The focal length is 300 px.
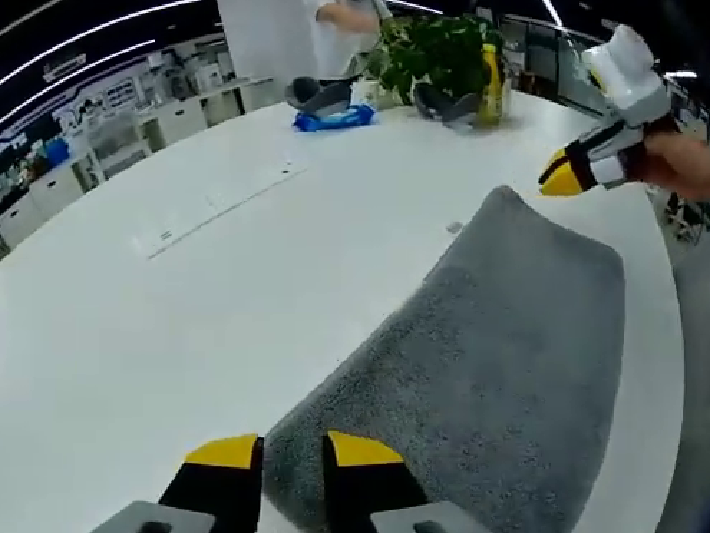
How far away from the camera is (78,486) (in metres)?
0.103

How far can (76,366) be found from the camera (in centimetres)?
18.7

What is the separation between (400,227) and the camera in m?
0.313

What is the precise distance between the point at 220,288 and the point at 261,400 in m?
0.123

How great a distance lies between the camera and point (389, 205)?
346 mm

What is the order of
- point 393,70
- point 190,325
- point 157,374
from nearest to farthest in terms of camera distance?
point 157,374 → point 190,325 → point 393,70

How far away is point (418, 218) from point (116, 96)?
6.798 metres

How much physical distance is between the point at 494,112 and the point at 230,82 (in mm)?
3200

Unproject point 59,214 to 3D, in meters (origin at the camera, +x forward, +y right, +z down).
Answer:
(0.532, -0.796, -0.178)

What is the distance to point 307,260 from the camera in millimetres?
279

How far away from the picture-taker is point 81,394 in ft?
0.540

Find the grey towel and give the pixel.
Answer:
(488, 380)

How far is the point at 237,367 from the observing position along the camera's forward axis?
0.194m

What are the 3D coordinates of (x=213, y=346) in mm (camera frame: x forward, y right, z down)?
(208, -107, 60)

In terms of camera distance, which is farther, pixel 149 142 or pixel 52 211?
pixel 149 142

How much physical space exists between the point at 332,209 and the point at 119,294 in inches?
10.32

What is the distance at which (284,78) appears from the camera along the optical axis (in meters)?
2.653

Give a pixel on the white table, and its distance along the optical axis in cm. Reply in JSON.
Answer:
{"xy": [144, 335], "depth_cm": 21.6}

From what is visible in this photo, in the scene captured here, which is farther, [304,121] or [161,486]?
[304,121]
